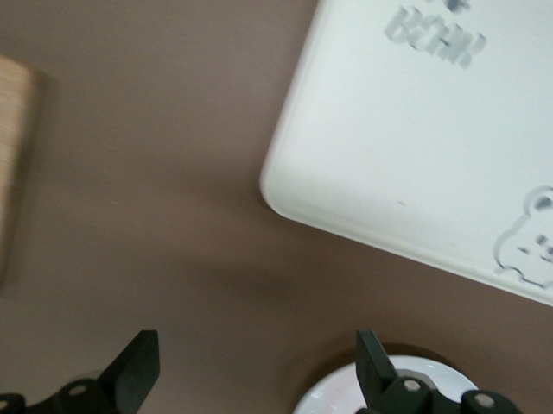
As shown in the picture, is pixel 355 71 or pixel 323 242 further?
pixel 323 242

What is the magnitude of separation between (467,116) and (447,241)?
12.5 cm

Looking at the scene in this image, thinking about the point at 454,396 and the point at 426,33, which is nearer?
the point at 426,33

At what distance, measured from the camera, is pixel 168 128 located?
31.5cm

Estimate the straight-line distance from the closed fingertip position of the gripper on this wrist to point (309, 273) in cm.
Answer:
19.6

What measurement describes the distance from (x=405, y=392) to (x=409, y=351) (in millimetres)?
321

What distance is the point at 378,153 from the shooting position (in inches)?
12.66

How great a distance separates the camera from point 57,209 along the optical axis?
1.096ft

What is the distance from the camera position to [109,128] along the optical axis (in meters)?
0.314

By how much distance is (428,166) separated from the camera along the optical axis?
32.6 cm

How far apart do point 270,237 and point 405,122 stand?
17.2cm

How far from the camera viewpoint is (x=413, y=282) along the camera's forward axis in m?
0.359

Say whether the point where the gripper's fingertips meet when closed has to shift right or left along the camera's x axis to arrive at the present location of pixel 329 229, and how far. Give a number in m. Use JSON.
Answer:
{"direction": "right", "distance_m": 0.061}

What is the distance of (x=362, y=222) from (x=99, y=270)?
27.9 cm

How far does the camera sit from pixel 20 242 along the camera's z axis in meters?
0.343

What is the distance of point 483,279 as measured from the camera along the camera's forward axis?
0.356 meters

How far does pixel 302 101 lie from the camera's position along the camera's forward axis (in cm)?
30.7

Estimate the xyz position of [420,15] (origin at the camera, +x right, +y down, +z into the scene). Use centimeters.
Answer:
(12.4, -17.2, 29.0)

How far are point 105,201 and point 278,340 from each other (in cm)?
23.7

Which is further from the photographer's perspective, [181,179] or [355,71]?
[181,179]

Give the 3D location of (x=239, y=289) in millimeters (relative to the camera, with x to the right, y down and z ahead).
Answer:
(-42, 85, 360)

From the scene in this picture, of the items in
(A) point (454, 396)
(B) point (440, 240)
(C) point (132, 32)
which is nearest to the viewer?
(C) point (132, 32)

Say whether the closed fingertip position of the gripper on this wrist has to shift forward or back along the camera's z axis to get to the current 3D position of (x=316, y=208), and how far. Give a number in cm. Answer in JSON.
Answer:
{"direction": "forward", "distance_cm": 17.0}

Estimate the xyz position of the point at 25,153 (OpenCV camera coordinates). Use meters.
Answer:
(-0.239, -0.054, 0.312)

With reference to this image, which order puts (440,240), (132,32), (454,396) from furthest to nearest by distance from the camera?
(454,396)
(440,240)
(132,32)

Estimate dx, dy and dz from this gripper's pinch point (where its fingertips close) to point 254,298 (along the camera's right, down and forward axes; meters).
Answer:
(-0.016, 0.033, 0.198)

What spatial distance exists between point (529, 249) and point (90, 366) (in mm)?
501
